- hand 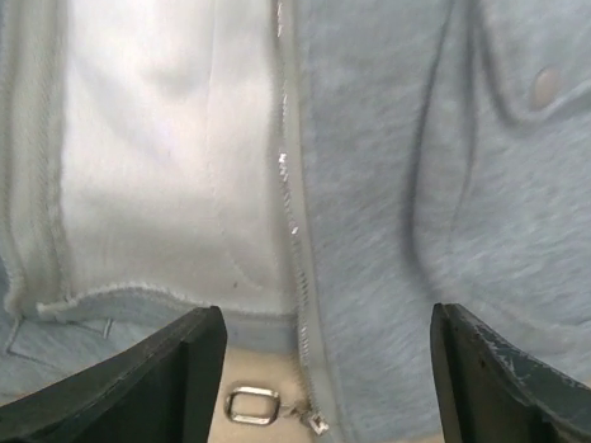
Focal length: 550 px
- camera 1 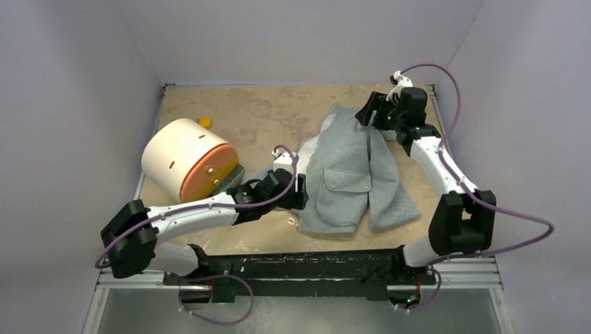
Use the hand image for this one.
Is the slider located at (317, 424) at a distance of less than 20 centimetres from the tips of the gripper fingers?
yep
